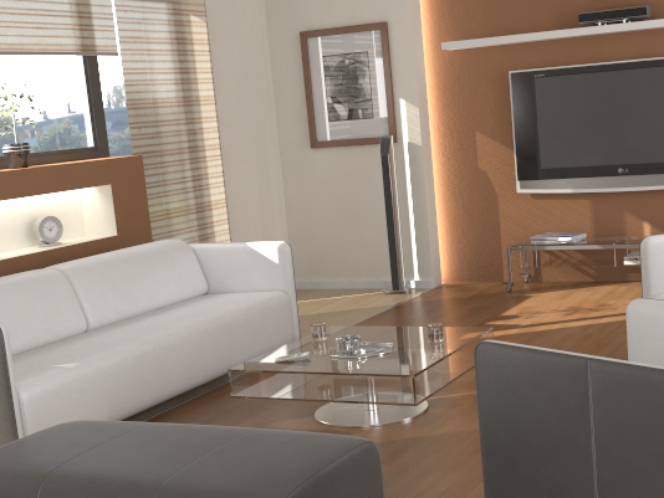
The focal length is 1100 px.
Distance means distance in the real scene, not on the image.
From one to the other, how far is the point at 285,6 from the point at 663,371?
20.6 feet

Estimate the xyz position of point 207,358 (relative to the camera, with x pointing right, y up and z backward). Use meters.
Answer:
(-0.63, -0.56, -5.65)

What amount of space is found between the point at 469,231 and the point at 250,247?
2.41 metres

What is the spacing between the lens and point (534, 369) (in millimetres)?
3106

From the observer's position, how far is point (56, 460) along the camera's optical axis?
359cm

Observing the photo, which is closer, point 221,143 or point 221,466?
point 221,466

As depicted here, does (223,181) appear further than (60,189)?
Yes

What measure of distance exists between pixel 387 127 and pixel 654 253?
134 inches

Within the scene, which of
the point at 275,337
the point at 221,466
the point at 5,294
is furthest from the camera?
the point at 275,337

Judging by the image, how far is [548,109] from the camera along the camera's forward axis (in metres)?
7.80

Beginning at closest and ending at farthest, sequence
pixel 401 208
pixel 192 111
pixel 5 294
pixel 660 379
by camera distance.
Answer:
pixel 660 379
pixel 5 294
pixel 192 111
pixel 401 208

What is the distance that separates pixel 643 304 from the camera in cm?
364

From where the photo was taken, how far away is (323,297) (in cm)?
833

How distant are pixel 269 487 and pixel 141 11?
15.8ft

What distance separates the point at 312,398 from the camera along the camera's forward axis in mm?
4694

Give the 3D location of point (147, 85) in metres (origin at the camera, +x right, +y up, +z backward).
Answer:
(-1.19, 1.06, -7.33)

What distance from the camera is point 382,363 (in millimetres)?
4681

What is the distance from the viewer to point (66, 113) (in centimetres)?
706

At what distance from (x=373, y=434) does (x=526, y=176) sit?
3.73m

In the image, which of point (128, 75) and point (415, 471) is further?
point (128, 75)

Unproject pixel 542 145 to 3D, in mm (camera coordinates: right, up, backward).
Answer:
(1515, 743, -7868)

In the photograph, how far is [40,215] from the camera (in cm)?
671

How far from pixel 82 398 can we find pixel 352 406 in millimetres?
1207
